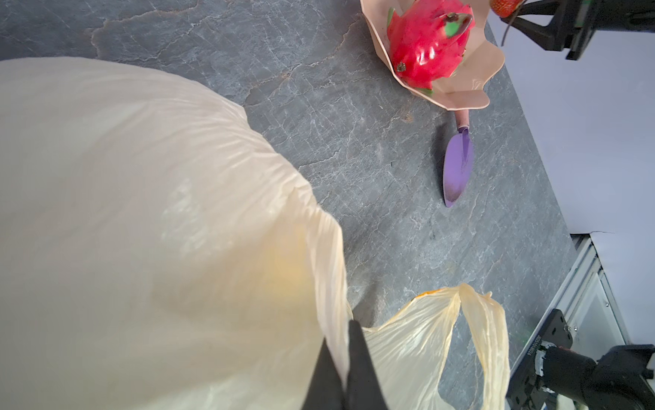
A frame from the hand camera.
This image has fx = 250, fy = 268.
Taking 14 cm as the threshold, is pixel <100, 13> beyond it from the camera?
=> yes
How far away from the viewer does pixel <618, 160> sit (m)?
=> 0.445 m
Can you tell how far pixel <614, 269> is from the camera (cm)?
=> 54.2 cm
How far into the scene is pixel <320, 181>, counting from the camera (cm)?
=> 29.1 cm
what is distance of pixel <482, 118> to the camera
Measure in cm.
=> 43.2 cm
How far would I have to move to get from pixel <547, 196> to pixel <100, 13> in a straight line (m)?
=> 0.715 m
